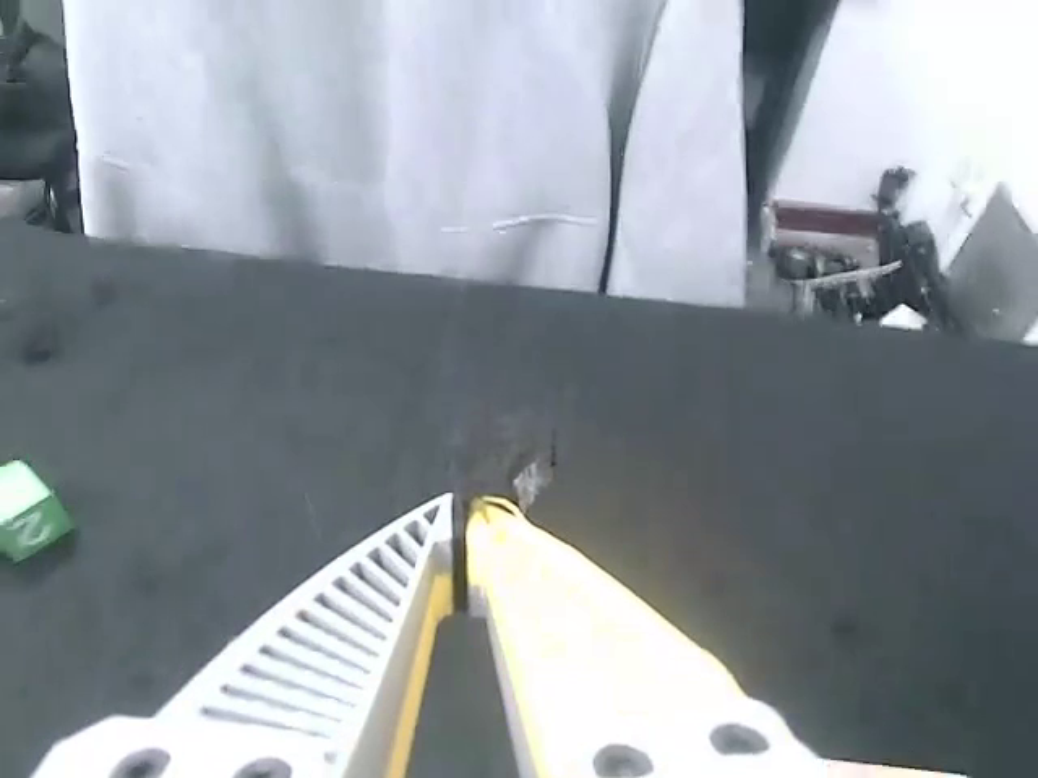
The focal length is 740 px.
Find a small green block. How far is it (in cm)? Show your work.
Location: (30, 516)
Edges: (37, 472), (37, 551)
Size in the image = 551 - 472 = 79 px
Physical size ~ 4.1 cm
Distance from the camera = focal length * physical size / size in the image = 740 * 4.1 / 79 = 38.4 cm
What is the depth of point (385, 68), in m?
0.627
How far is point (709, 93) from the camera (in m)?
0.620
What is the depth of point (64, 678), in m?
0.328
